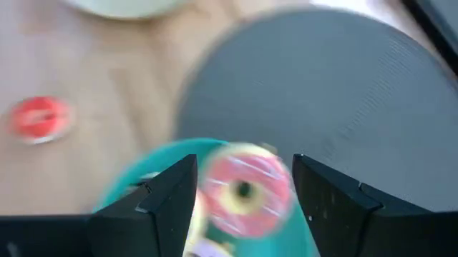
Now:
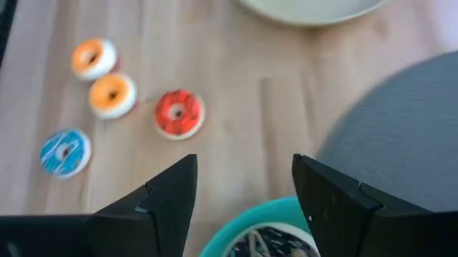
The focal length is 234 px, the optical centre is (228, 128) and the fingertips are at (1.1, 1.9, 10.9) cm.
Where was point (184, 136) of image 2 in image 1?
[56, 135]
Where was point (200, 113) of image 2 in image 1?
[69, 111]
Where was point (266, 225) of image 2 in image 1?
[143, 177]
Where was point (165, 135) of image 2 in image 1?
[31, 140]
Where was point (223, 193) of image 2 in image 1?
[105, 172]
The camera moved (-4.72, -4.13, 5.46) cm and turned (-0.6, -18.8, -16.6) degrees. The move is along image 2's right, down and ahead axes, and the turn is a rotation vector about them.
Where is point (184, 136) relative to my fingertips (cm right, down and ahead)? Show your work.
In image 1: (56, 135)
Lens distortion: small
With the camera's turn undone = (56, 135) rotated by (0.6, 18.8, 16.6) degrees = (158, 100)
Disparity in y = 100 - 136 = -36 px
Pixels from centre = 100 - 128 = -28 px
Depth = (focal length * move down - pixels from centre * move ahead) / disparity = (234 * (-4.13) - (-28) * 5.46) / (-36) = (-966.42 - (-152.88)) / (-36) = -813.54 / (-36) = 22.6 cm
Right of the camera = (x - centre x) * depth / focal length = (184 - 228) * 22.6 / 234 = -4.2 cm
Down from the camera = (y - centre y) * depth / focal length = (136 - 128) * 22.6 / 234 = 0.8 cm
From the fingertips = (right, down, depth) - fingertips = (-4.2, 0.8, 22.6) - (1.1, 1.9, 10.9) = (-5.3, -1.1, 11.7) cm
Between the fingers? no
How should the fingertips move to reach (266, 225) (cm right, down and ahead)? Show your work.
In image 1: (143, 177)
Lens distortion: small
With the camera's turn undone = (143, 177) rotated by (0.6, 18.8, 16.6) degrees = (213, 157)
Disparity in y = 157 - 225 = -68 px
Pixels from centre = 157 - 128 = 29 px
Depth = (focal length * move down - pixels from centre * move ahead) / disparity = (234 * (-4.13) - 29 * 5.46) / (-68) = (-966.42 - 158.34) / (-68) = -1124.76 / (-68) = 16.5 cm
Right of the camera: about 2.7 cm
Down from the camera: about 7.0 cm
From the fingertips = (right, down, depth) - fingertips = (2.7, 7.0, 16.5) - (1.1, 1.9, 10.9) = (1.6, 5.1, 5.6) cm
Between the fingers? no
